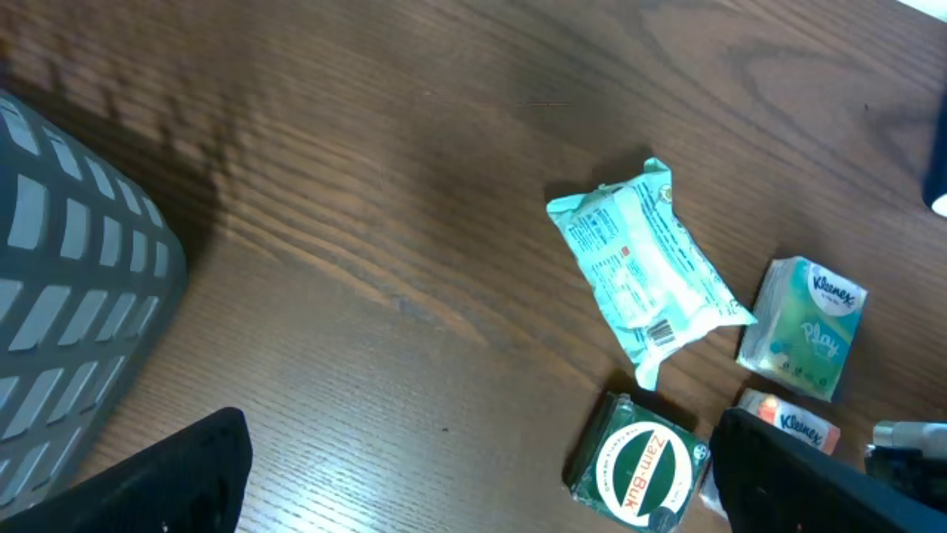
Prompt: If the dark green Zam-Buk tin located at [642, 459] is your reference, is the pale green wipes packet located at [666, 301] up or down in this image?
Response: up

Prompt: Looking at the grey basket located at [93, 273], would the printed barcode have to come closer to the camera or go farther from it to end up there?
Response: closer

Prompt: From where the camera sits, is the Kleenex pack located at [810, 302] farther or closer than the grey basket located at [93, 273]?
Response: farther

